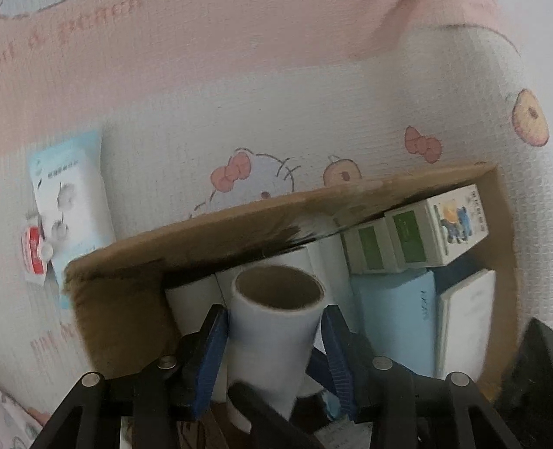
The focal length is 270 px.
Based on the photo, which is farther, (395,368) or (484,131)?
(484,131)

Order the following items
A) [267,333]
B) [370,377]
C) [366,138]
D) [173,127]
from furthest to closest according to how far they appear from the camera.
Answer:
[366,138]
[173,127]
[267,333]
[370,377]

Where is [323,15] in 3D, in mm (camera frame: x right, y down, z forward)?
(59, -275, 268)

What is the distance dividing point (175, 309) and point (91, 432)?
0.159 m

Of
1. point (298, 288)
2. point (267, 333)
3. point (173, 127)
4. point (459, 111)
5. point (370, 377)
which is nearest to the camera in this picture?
point (370, 377)

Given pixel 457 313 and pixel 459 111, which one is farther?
pixel 459 111

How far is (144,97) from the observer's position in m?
0.268

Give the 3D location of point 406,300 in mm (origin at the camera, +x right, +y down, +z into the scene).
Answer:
(98, 56, 179)

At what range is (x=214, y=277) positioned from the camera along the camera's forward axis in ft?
0.662

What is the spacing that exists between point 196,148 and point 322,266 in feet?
0.614

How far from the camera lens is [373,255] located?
220 millimetres

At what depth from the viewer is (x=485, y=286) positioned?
7.23 inches

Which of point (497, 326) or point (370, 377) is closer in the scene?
point (370, 377)

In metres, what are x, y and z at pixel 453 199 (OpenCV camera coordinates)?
(0.134, -0.021, 0.171)

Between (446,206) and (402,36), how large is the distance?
0.226 metres

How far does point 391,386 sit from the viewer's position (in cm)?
6.3

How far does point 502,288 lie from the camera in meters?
0.180

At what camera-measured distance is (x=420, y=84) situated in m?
0.246

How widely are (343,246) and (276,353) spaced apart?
0.161m

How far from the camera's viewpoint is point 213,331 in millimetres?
96

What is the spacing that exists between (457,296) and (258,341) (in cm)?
17.0

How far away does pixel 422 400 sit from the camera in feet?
0.194

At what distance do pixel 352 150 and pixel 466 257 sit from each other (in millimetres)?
197
